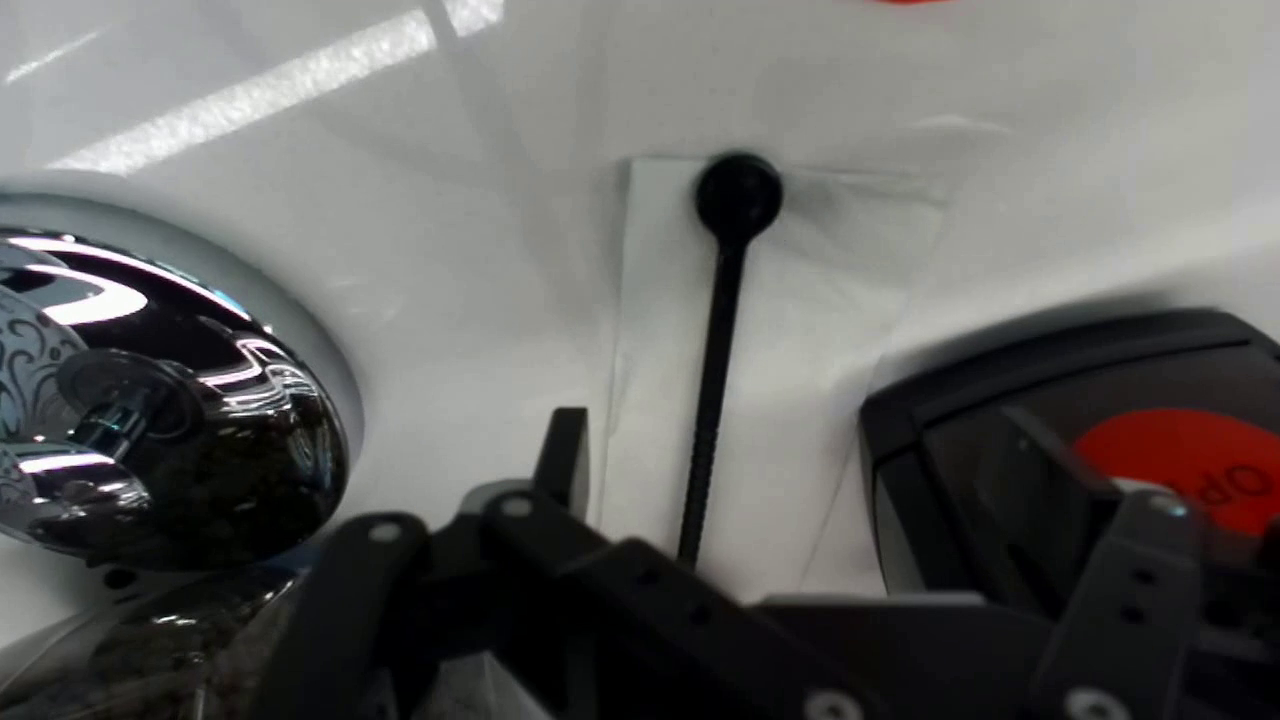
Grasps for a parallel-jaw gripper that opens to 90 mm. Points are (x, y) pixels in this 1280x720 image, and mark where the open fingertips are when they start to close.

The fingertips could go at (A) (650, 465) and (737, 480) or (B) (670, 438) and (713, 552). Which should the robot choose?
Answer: A

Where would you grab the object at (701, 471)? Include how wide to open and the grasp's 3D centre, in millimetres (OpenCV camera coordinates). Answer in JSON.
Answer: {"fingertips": [[669, 378], [750, 389]], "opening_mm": 25, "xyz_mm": [19, 6, 219]}

